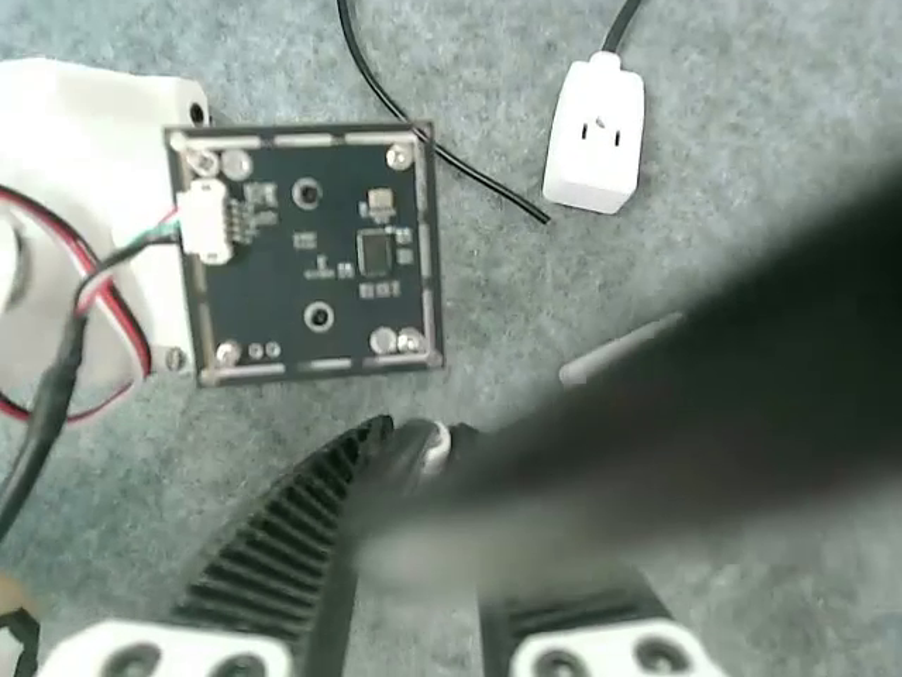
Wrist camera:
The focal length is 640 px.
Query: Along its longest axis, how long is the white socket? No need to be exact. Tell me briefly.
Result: Around 62 millimetres, longest side.
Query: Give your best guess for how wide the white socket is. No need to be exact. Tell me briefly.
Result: 32 millimetres
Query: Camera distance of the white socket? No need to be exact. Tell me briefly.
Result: The camera is 228 millimetres from the white socket.
